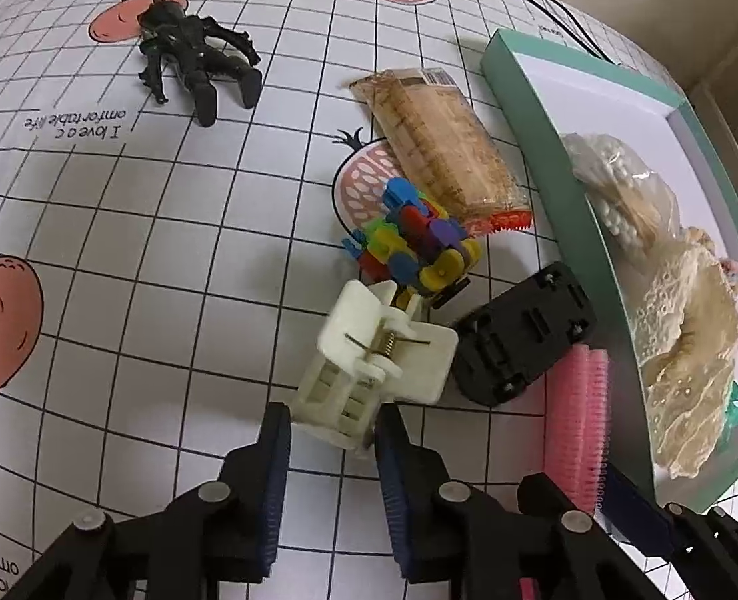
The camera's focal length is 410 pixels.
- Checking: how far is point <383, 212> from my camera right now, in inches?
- around 6.9 inches
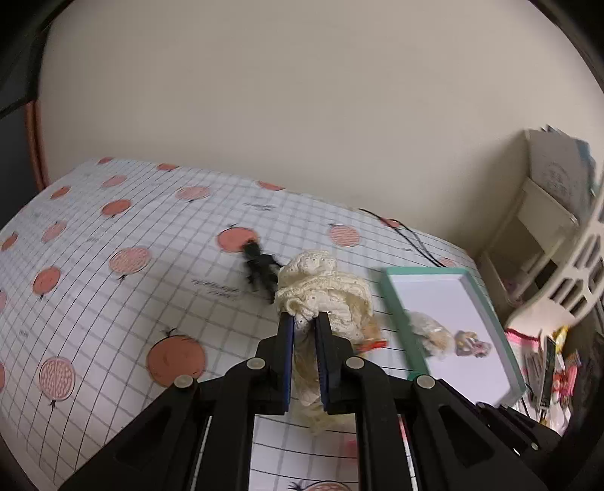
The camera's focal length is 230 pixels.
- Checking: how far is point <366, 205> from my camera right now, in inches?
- around 21.8 inches
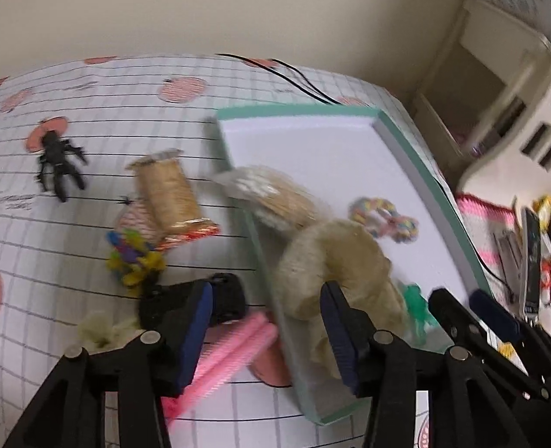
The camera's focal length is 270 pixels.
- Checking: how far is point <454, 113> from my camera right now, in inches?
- around 20.0 inches
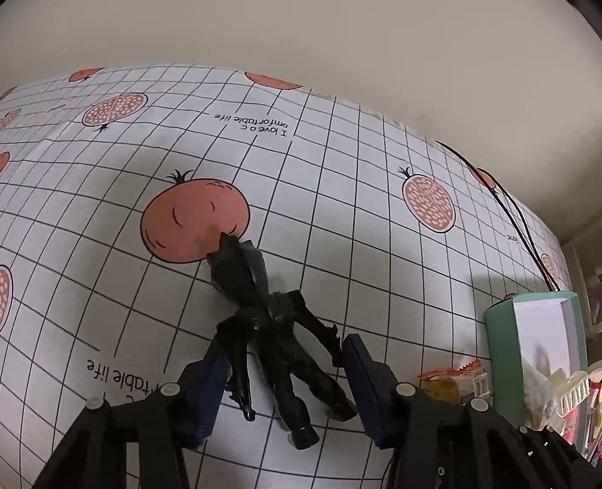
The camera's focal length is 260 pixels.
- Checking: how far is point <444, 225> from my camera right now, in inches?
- around 8.2 inches
